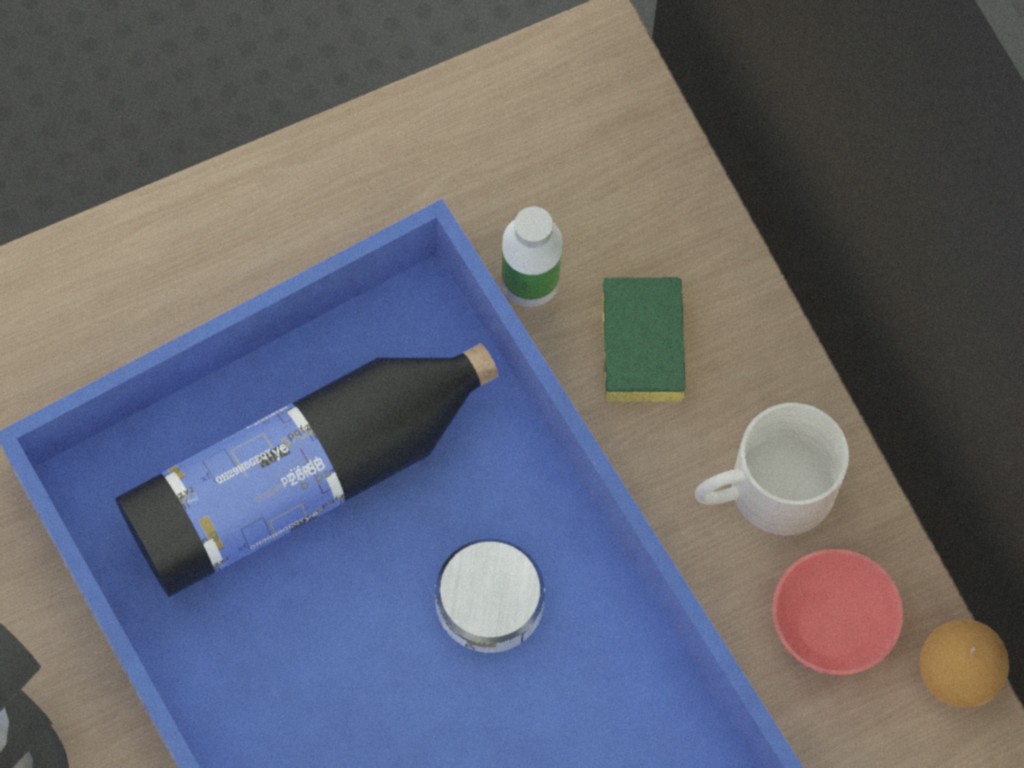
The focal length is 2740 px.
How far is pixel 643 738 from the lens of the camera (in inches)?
83.57

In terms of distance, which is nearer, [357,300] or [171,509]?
[171,509]

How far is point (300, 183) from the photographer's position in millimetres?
2291

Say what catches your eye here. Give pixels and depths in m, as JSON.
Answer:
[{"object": "bowl", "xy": [837, 612], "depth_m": 2.160}]

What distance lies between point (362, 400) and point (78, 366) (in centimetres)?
25.9

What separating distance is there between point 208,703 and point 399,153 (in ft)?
1.624

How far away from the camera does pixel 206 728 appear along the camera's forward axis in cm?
212.0

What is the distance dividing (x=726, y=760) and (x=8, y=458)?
0.605m

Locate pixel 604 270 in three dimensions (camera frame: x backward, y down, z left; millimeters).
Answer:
(-2267, -94, -76)

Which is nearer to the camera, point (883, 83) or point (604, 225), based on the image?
point (883, 83)

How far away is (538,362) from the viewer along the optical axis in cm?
215.6

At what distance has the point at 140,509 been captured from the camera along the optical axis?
2093 mm

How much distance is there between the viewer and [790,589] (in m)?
2.150

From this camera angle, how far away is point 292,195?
2.287 metres

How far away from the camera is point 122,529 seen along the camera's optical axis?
2.176m

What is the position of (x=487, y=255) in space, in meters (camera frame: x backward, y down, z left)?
(-2.270, -0.106, 0.020)

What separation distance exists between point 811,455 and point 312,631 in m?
0.424

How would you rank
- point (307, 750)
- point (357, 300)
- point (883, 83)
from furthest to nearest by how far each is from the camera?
point (357, 300) → point (307, 750) → point (883, 83)
